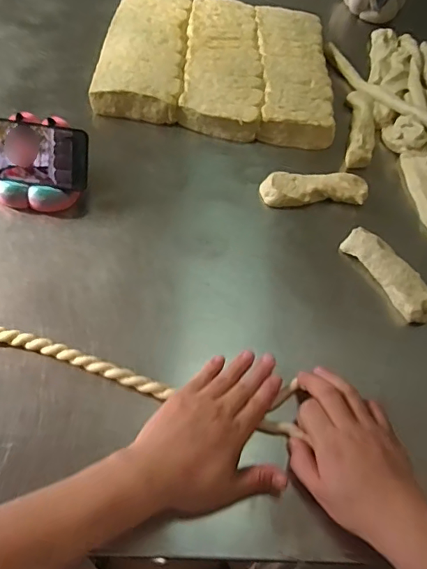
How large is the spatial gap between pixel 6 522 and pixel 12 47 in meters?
0.76

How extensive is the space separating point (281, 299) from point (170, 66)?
1.311 ft

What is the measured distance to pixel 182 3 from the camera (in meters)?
0.82

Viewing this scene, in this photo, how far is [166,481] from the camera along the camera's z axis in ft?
1.39

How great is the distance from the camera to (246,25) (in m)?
0.81

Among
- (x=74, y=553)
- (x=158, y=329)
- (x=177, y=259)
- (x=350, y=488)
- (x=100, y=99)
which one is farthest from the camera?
(x=100, y=99)

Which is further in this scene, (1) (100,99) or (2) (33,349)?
(1) (100,99)

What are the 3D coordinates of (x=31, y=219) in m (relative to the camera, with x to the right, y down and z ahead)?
(-0.238, -0.085, 0.626)

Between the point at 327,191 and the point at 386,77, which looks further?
the point at 386,77

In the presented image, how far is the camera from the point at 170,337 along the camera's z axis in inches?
22.21

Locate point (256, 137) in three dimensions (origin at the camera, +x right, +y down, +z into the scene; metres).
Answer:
(0.064, -0.220, 0.732)

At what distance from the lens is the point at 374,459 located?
17.14 inches

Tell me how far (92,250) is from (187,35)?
0.41m

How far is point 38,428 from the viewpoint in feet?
1.58

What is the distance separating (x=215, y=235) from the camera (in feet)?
2.13

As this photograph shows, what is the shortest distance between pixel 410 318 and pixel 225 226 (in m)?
0.26

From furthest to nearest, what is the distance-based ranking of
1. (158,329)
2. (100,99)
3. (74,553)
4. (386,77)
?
(386,77) → (100,99) → (158,329) → (74,553)

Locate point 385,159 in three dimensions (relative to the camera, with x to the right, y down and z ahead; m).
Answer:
(0.263, -0.192, 0.756)

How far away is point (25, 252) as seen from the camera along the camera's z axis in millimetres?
598

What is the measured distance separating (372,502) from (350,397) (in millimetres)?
101

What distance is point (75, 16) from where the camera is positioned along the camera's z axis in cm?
87.3

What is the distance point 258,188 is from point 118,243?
21.0 centimetres
